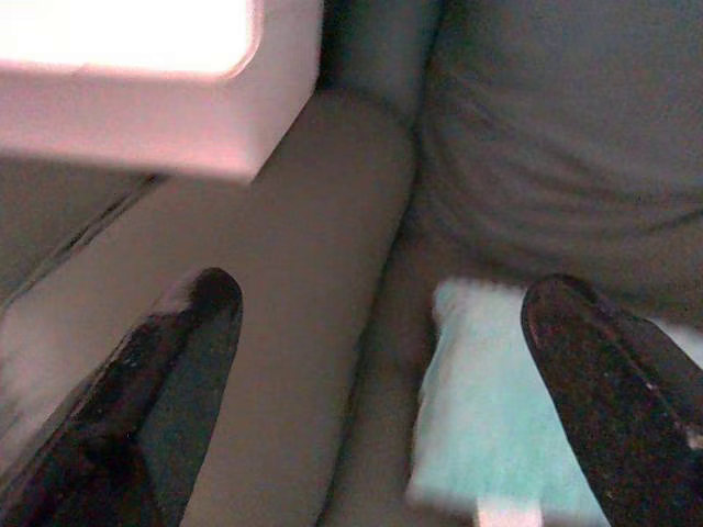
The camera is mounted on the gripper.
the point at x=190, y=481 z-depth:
0.07 m
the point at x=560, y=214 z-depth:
0.63 m
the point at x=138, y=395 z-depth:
0.06 m
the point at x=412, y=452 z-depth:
0.35 m
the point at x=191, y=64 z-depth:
0.32 m
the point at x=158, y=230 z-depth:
0.38 m
